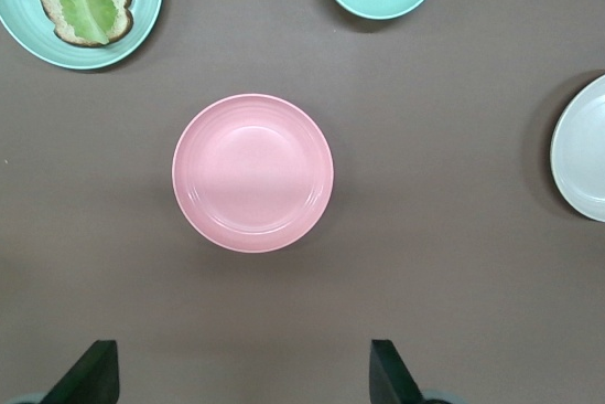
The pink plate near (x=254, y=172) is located 390 mm from the end effector's fingertips.
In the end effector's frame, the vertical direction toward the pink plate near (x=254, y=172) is up.
